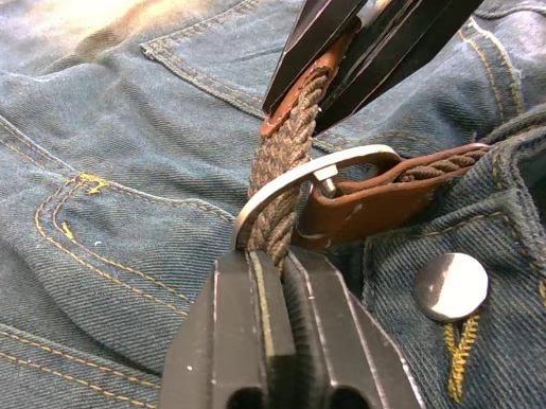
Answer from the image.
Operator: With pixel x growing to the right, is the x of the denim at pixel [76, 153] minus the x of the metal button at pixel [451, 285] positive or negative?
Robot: negative
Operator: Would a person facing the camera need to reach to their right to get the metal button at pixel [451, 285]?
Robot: no
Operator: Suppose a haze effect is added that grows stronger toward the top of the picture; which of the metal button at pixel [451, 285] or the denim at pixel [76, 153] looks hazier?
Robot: the denim
